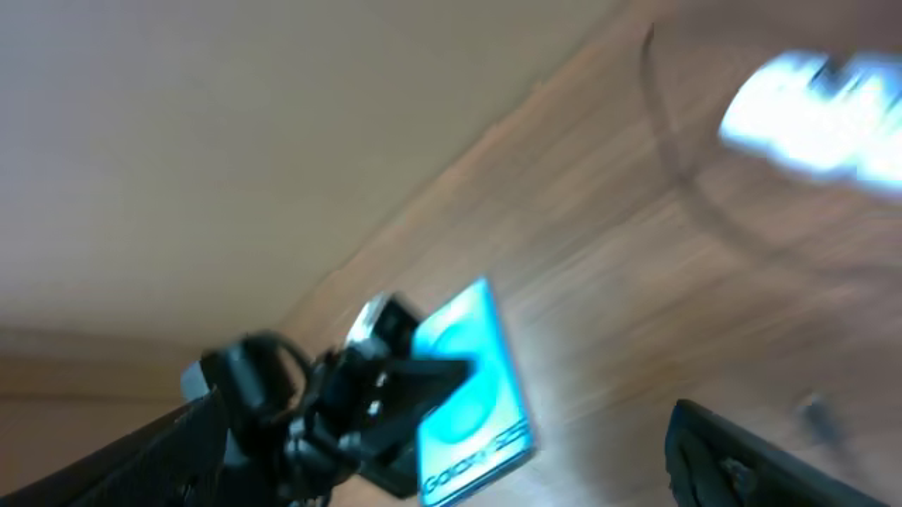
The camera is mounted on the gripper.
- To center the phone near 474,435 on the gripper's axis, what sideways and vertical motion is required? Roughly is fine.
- right: 1 centimeter / down: 11 centimeters
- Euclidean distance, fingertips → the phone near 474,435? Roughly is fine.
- 15 centimeters
